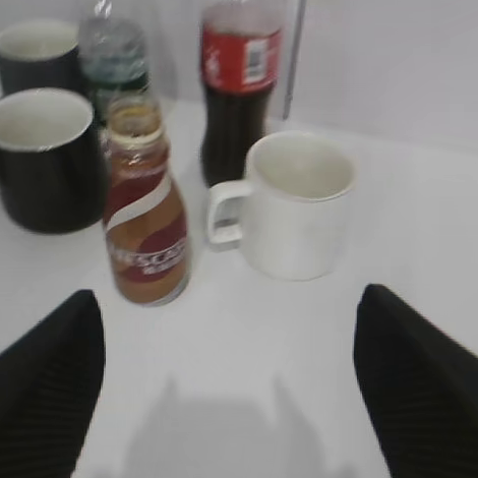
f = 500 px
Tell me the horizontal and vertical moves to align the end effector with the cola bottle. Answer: right: 0.8 centimetres; up: 1.6 centimetres
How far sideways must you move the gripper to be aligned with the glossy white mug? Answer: right: 4.5 centimetres
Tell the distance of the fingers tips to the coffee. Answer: 17.0 centimetres
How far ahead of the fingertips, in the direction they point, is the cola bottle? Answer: 26.2 centimetres
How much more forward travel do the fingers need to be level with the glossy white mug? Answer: 18.9 centimetres
